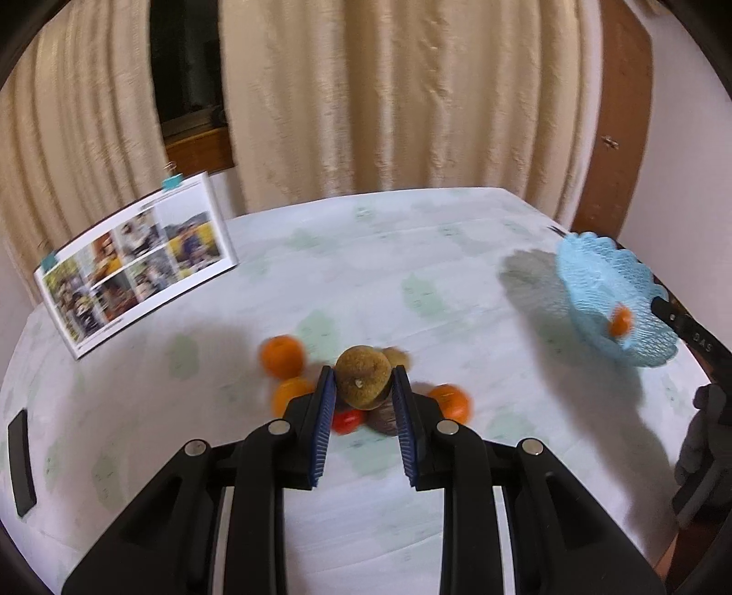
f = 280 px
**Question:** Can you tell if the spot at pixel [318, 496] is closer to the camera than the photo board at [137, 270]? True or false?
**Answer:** True

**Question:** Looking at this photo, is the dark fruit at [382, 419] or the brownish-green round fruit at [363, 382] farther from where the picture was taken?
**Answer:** dark fruit

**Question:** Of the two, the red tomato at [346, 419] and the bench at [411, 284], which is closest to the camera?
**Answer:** red tomato

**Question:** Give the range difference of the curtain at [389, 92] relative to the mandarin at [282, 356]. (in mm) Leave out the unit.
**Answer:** 262

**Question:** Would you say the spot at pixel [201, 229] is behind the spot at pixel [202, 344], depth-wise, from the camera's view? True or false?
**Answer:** True

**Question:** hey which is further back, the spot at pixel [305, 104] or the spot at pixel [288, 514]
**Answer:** spot at pixel [305, 104]

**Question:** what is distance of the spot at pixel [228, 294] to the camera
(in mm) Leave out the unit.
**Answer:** 327

